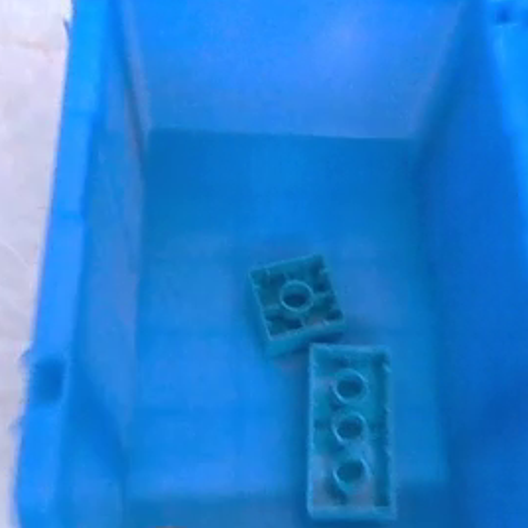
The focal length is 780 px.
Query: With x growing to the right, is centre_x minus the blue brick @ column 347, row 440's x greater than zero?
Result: no
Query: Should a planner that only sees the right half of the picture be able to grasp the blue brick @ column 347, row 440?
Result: yes
